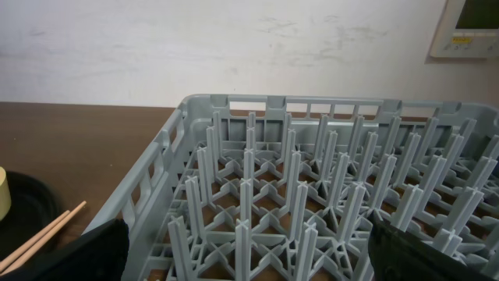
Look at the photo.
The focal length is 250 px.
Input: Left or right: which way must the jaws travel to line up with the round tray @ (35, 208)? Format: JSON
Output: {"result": "left"}
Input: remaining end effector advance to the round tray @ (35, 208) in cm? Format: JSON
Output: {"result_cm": 18.4}
